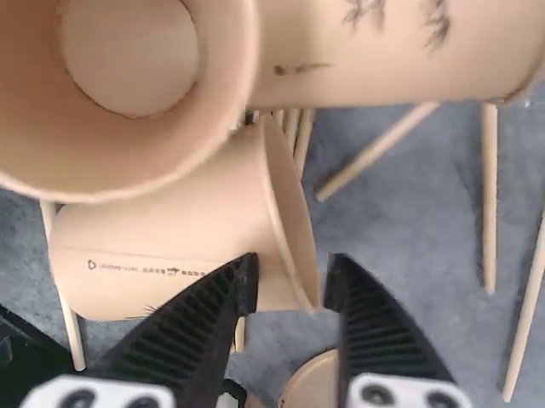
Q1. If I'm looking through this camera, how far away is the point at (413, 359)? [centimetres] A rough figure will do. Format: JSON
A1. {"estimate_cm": 8}

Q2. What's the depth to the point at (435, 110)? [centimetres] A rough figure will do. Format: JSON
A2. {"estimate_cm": 17}

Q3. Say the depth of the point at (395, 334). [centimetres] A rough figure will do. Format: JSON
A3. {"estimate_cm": 9}

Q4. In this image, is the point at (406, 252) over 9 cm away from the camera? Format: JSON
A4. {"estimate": true}

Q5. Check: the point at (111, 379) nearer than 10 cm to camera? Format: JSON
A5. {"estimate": true}

